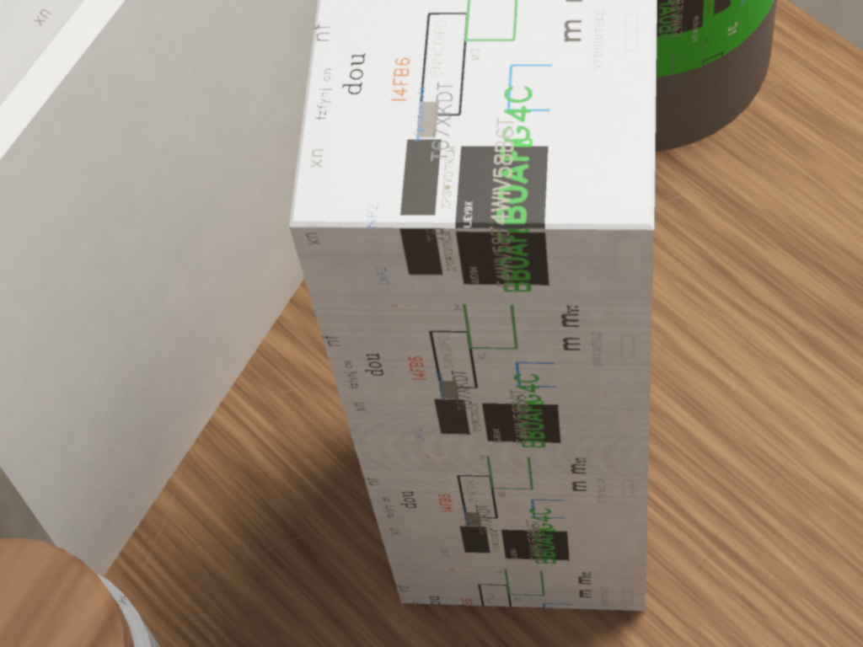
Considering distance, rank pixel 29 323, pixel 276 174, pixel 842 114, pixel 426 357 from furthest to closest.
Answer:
1. pixel 842 114
2. pixel 276 174
3. pixel 29 323
4. pixel 426 357

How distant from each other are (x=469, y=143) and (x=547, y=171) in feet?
0.055

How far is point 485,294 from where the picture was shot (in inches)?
14.47

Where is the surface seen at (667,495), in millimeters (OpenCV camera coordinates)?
(69, 50, 533)

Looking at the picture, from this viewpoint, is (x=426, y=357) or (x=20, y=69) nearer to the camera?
(x=426, y=357)

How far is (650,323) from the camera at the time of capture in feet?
1.225

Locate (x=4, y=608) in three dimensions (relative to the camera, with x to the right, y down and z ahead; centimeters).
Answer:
(-9.5, 6.4, 40.9)

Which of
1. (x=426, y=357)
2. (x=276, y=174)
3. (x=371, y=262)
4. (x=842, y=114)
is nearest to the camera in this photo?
(x=371, y=262)

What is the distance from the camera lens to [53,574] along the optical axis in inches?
16.20

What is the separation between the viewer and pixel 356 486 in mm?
544

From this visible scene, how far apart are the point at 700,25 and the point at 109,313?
0.643 ft

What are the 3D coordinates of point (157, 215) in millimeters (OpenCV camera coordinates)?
(-72, -28, 478)

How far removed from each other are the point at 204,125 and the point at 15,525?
124 mm

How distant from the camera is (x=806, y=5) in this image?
1099 mm

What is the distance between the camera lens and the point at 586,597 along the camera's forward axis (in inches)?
20.07

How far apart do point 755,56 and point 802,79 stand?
0.103ft

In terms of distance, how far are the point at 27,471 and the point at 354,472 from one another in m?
0.111

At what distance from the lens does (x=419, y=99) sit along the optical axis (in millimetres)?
361

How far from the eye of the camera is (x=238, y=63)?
48.5cm

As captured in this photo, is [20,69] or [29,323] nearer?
[29,323]

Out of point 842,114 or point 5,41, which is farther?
point 842,114

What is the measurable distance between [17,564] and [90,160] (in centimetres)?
9.7

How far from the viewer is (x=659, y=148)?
59.2 cm
